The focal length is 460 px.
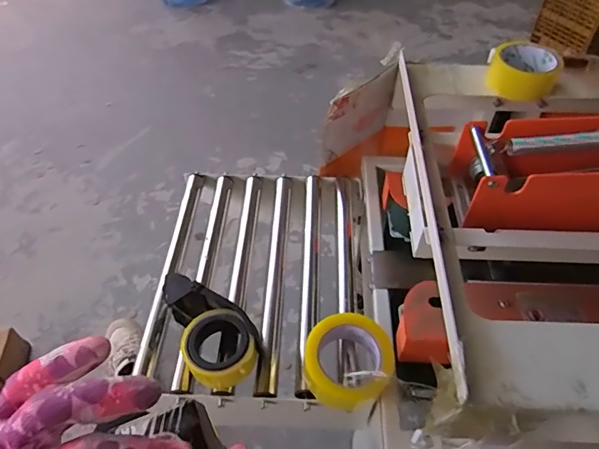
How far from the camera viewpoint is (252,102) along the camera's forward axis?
203.9 centimetres

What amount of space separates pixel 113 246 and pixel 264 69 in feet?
3.805

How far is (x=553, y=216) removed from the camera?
1.763 feet

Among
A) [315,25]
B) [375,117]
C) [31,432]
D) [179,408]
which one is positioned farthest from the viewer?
[315,25]

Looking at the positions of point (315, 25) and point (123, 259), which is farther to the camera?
point (315, 25)

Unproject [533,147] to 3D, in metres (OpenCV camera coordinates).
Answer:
(0.279, -0.092, 0.544)

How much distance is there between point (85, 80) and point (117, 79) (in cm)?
15.9

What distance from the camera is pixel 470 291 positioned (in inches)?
24.48

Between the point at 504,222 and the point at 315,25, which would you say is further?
the point at 315,25

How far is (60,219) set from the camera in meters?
1.588

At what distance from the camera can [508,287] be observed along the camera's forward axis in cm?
61.7

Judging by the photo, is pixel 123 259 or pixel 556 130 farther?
pixel 123 259

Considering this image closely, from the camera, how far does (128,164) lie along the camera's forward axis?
1756mm

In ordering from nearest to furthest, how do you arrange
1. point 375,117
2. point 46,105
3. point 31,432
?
point 31,432 < point 375,117 < point 46,105

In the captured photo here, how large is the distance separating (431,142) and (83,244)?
130.7 cm

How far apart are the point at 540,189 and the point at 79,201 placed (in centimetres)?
155.9

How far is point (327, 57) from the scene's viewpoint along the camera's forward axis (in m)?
2.407

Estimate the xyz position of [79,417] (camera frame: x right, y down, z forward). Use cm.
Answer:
(-9.5, 8.4, 19.8)

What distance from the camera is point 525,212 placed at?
52.6cm

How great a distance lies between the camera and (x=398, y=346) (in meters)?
0.607

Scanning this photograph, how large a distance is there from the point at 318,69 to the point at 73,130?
121.6 cm

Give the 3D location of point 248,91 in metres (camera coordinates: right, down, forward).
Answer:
(-0.233, -0.607, 2.086)

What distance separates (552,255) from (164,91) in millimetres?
1884
